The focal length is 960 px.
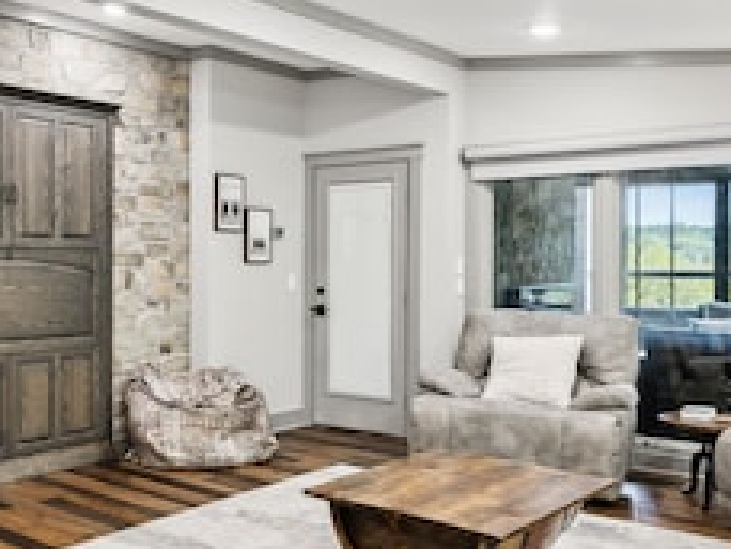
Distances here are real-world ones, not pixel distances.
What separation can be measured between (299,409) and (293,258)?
1107 millimetres

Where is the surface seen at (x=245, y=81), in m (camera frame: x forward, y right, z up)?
(6.62, -0.86, 1.33)

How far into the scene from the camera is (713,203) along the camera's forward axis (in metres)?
6.17

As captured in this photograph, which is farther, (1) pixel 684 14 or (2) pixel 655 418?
(2) pixel 655 418

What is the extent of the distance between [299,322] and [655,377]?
92.9 inches

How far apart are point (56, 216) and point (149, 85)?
1158 millimetres

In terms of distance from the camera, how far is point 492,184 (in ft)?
22.2

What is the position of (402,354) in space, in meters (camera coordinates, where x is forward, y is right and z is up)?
(6.80, 0.20, -0.56)

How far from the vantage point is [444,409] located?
18.9 ft

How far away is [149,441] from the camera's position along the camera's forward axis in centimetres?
554

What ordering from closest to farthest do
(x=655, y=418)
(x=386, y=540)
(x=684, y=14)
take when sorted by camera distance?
(x=386, y=540) → (x=684, y=14) → (x=655, y=418)

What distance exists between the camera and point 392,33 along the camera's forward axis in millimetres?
5798

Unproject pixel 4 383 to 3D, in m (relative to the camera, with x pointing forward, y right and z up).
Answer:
(5.03, -2.01, -0.61)

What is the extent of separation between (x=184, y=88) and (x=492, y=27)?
6.48ft

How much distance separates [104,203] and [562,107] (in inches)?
116

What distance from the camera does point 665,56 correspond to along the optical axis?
20.4 feet

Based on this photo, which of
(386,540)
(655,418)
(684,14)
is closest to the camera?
(386,540)

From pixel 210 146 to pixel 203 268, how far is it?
807 mm

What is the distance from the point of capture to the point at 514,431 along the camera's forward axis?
5560 millimetres

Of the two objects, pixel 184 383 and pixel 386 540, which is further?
pixel 184 383

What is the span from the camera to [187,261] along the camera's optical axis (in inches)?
247

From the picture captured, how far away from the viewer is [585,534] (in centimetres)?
467
